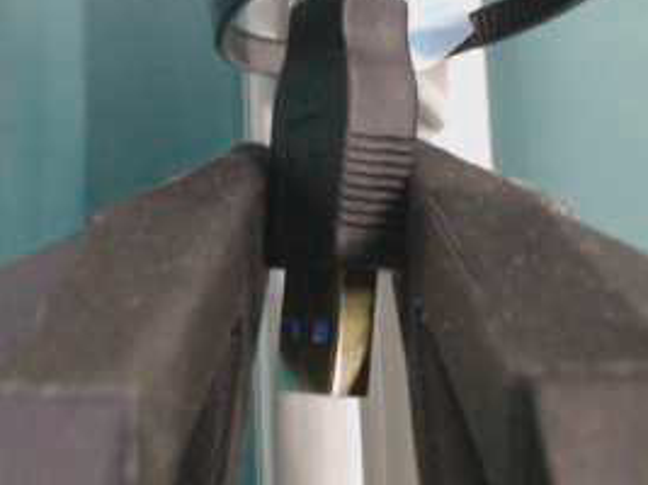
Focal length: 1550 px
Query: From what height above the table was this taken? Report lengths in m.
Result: 0.209 m
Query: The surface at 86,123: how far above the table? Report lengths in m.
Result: 0.000 m
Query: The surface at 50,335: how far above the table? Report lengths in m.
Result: 0.131 m
